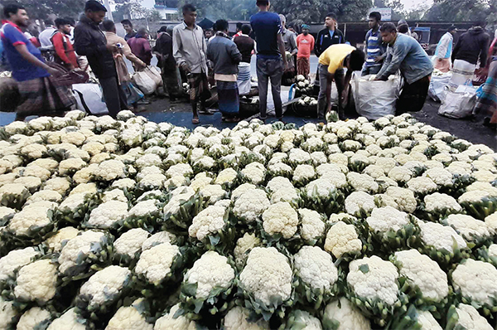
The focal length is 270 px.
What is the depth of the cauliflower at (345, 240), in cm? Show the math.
Endpoints: (323, 245), (362, 245)
Actual size ≈ 16.1 cm
Size in the image = 362 - 323 = 39 px
Depth = focal length · actual size / size in the image = 270 · 16.1 / 39 = 111.5 cm
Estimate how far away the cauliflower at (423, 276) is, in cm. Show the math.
Endpoints: (397, 251), (442, 299)
Actual size ≈ 24.0 cm
Size in the image = √((442 - 397)² + (299 - 251)²) = 66 px
Depth = focal length · actual size / size in the image = 270 · 24.0 / 66 = 98.2 cm
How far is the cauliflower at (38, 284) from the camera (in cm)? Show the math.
Endpoints: (41, 259), (41, 303)
Actual size ≈ 17.1 cm
Size in the image = 303 - 259 = 44 px
Depth = focal length · actual size / size in the image = 270 · 17.1 / 44 = 104.9 cm
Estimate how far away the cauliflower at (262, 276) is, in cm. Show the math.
Endpoints: (267, 247), (267, 305)
Actual size ≈ 20.7 cm
Size in the image = 305 - 247 = 58 px
Depth = focal length · actual size / size in the image = 270 · 20.7 / 58 = 96.4 cm
